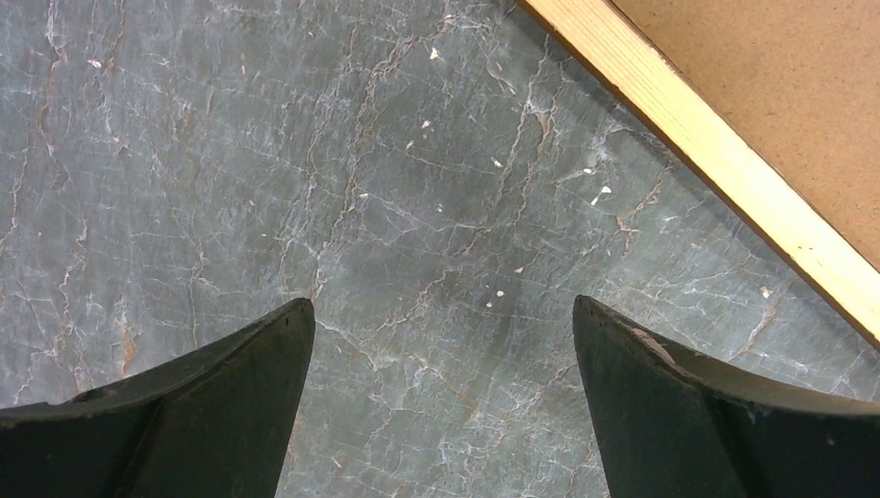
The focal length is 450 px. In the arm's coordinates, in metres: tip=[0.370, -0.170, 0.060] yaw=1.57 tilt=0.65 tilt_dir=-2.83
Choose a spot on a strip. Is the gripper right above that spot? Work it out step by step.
Strip: pixel (584, 23)
Spot straight below the gripper: (466, 264)
Error right in the image ≈ 0.041 m
Error up in the image ≈ 0.089 m
Image right, in the arm's axes = (cos(yaw), sin(yaw)) = (cos(1.57), sin(1.57)) = (0.001, 1.000)
Image up, in the arm's axes = (-sin(yaw), cos(yaw)) = (-1.000, 0.001)
Move = error right × image right + error up × image up = 0.041 × (0.001, 1.000) + 0.089 × (-1.000, 0.001) = (-0.089, 0.041) m
Goal = tip + move = (0.370, -0.170) + (-0.089, 0.041) = (0.281, -0.129) m
Distance to move = √((-0.089)² + 0.041²) = 0.098 m
Lined up (within 0.02 m)? 0.098 ≥ 0.02, so no
